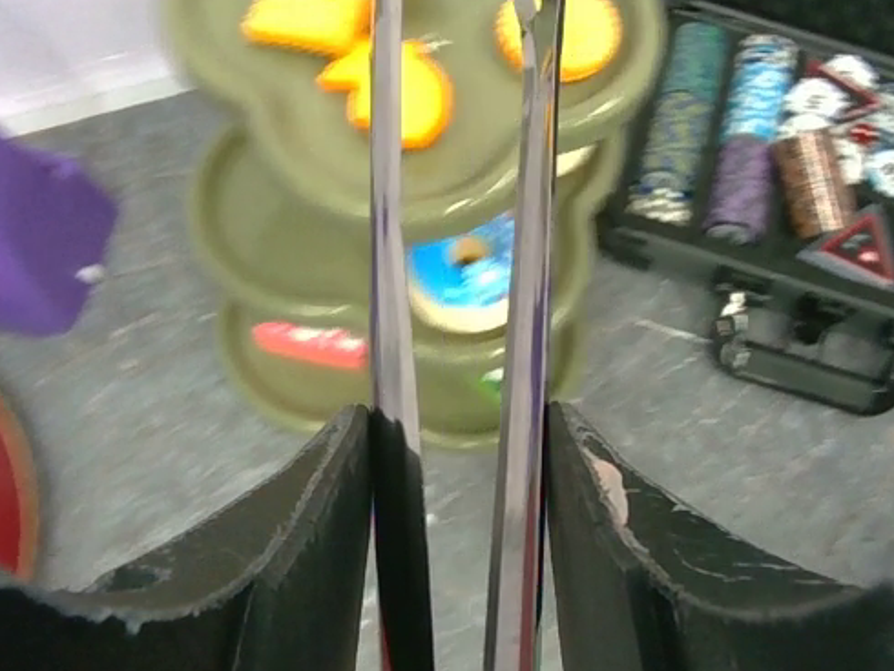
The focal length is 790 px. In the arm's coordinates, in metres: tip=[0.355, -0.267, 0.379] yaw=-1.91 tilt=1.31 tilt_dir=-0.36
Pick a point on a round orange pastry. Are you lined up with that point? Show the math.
Round orange pastry: pixel (593, 22)
Going straight down, the gripper lands at: (413, 602)
Error right in the picture ≈ 0.063 m
Error up in the picture ≈ 0.203 m
Picture right, in the arm's axes = (cos(yaw), sin(yaw)) = (cos(-1.91), sin(-1.91)) = (-0.333, -0.943)
Picture up, in the arm's axes = (-sin(yaw), cos(yaw)) = (0.943, -0.333)
Move = error right * picture right + error up * picture up = 0.063 * (-0.333, -0.943) + 0.203 * (0.943, -0.333) = (0.170, -0.127) m
Goal = tip + move = (0.355, -0.267) + (0.170, -0.127) = (0.525, -0.394) m
Distance to move = sqrt(0.170^2 + (-0.127)^2) = 0.212 m
Lined up (within 0.02 m)? 0.212 >= 0.02, so no
